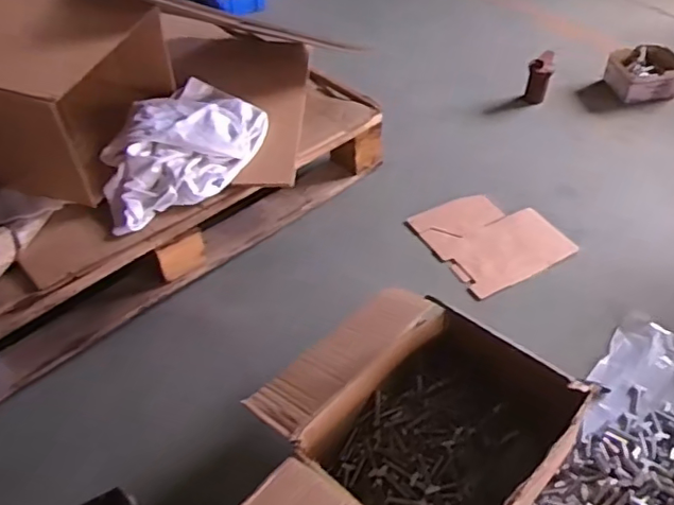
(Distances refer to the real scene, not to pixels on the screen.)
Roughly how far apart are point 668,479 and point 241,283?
0.788 metres

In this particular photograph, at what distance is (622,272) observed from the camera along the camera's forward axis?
1197 millimetres

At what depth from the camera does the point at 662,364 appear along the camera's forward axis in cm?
103.8

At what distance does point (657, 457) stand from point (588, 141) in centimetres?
89.4

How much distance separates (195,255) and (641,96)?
1.302m

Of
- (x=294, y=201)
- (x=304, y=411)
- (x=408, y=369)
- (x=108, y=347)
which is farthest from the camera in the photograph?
(x=294, y=201)

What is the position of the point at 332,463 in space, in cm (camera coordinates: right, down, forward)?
(-0.6, 30.3, 84.8)

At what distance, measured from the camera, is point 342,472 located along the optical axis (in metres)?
0.846

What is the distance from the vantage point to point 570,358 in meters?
1.071

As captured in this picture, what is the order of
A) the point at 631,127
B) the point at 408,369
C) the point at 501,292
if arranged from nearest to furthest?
the point at 408,369, the point at 501,292, the point at 631,127

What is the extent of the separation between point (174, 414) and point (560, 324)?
28.90 inches

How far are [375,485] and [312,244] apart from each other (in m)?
0.565

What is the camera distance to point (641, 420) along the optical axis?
0.955 m

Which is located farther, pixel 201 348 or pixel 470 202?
pixel 470 202

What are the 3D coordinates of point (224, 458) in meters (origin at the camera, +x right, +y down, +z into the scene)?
(-0.167, 0.307, 0.877)

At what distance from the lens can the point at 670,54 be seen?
1675 millimetres

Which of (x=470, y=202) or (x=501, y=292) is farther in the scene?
(x=470, y=202)

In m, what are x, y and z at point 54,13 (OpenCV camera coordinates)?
(-0.595, -0.504, 1.242)

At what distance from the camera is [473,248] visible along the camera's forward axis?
125.6 cm

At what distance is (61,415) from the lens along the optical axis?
987 millimetres

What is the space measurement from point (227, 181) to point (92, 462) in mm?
530

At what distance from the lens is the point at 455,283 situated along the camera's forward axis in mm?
1188
